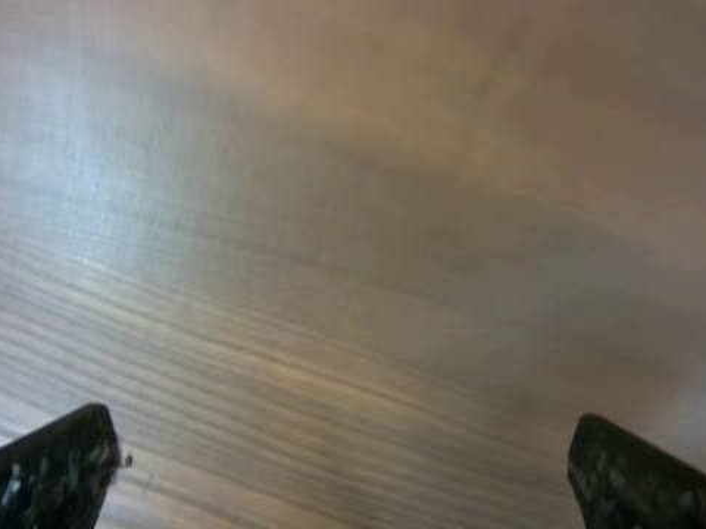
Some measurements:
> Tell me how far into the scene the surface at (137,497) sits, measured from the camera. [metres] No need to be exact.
0.24
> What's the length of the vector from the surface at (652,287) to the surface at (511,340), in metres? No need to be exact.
0.10
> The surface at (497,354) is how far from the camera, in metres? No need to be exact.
0.28
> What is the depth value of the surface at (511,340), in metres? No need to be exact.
0.28
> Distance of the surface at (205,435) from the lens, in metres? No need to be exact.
0.25
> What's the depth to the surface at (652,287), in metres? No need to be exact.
0.30
